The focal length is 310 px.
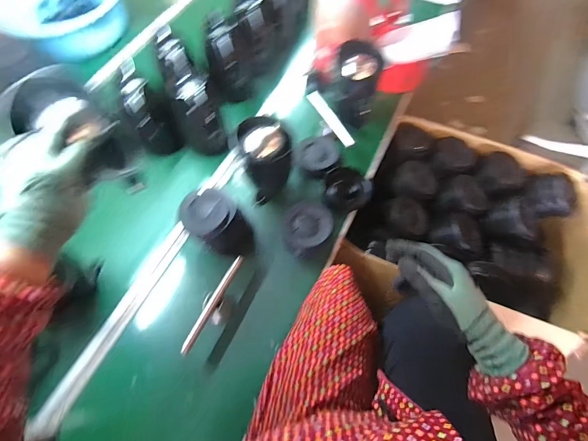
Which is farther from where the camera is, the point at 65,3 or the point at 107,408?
the point at 65,3

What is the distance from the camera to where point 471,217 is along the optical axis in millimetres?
823

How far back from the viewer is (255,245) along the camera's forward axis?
0.740 m

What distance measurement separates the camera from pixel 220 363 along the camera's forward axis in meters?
0.622

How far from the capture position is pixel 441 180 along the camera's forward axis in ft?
2.830

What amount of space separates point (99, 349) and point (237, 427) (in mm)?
323

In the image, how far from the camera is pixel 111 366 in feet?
2.021

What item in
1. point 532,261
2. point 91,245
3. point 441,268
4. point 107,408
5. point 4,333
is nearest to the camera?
point 4,333

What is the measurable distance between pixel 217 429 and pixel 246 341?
6.27 inches

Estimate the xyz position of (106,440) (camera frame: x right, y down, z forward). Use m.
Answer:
(-0.338, 0.397, 0.554)

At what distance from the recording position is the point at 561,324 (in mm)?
860

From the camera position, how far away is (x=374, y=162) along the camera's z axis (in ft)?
2.745

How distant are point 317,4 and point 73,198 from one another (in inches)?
31.93

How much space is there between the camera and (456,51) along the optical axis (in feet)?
7.259

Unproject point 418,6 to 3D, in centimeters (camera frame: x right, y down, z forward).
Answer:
(44.9, -77.6, 111.1)

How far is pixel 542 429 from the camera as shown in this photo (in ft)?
1.018

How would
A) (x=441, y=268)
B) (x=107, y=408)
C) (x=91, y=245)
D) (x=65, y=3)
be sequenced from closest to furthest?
1. (x=441, y=268)
2. (x=107, y=408)
3. (x=91, y=245)
4. (x=65, y=3)

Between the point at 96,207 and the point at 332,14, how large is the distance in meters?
0.755

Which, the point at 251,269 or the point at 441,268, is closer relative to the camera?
the point at 441,268

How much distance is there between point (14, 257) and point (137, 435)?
17.25 inches

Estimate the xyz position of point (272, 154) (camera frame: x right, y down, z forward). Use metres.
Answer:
(-0.045, -0.143, 0.661)

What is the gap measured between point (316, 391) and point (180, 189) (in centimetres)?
60.9

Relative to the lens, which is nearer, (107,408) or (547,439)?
(547,439)
